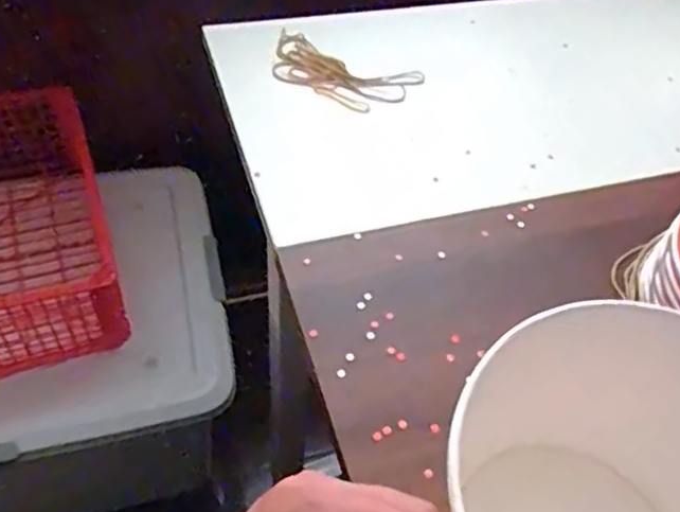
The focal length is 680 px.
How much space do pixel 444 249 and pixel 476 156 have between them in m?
0.118

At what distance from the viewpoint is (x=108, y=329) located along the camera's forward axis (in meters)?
0.889

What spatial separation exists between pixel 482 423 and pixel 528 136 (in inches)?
11.84

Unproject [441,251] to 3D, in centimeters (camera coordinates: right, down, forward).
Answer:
(7.4, -0.3, 49.3)

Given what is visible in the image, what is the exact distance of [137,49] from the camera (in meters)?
0.932

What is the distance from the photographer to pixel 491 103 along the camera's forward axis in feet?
2.017

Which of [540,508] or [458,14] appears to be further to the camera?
[458,14]

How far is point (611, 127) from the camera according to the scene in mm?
603

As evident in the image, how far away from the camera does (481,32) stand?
68.4 cm

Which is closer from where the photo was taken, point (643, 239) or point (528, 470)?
point (528, 470)

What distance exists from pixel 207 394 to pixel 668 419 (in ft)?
2.005

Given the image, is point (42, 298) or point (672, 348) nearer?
point (672, 348)

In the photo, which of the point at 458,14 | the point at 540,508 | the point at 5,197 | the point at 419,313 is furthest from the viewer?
the point at 5,197

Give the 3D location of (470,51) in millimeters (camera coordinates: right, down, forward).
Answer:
(128, -200, 657)

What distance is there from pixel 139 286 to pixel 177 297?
0.060 metres

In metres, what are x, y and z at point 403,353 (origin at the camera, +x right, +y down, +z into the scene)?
(0.041, 0.062, 0.438)

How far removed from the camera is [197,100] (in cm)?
99.4

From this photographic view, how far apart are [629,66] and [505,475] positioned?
477 mm

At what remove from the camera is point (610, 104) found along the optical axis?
0.628 metres

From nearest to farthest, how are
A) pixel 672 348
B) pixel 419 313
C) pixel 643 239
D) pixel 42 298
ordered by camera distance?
pixel 672 348
pixel 419 313
pixel 643 239
pixel 42 298

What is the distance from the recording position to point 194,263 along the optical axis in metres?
1.083

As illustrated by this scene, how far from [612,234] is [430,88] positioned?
21.8 centimetres

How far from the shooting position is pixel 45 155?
102.2 centimetres
